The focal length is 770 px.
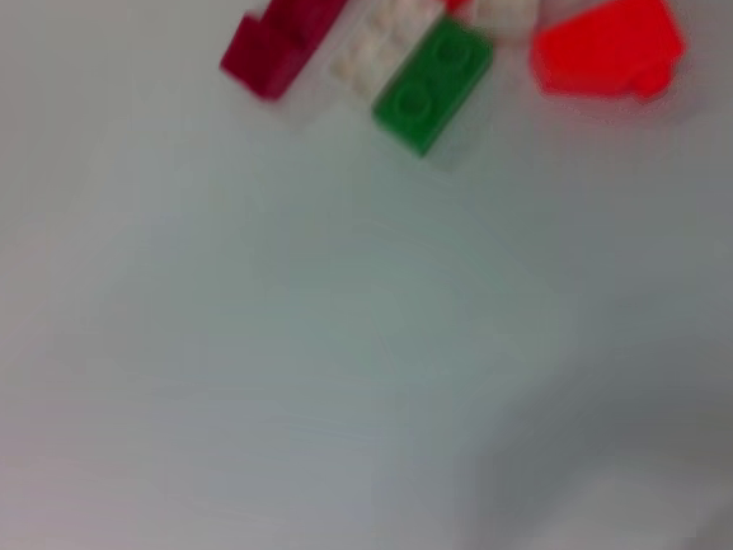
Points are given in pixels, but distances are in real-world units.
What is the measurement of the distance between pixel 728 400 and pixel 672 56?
0.09 meters

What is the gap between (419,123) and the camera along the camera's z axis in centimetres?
19.7

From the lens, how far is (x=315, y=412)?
0.666 ft

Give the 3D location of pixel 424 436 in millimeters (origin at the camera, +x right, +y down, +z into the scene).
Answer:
(15, 42, 199)

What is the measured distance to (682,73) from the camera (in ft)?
0.66

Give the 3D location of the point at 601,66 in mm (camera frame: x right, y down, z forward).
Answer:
(57, -51, 188)

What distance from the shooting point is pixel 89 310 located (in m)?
0.21

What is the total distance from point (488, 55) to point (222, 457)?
12.6 centimetres

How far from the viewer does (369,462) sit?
200 mm

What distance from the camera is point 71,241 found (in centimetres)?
21.6

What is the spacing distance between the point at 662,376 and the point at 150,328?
0.442 feet

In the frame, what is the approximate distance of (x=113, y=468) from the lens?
208mm

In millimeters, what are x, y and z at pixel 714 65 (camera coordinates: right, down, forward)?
(90, -54, 199)

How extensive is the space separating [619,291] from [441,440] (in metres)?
0.06

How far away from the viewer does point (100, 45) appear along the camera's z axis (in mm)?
220

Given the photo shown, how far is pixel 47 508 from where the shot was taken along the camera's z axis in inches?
8.25

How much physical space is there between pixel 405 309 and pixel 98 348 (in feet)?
0.28

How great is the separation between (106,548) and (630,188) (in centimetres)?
16.7
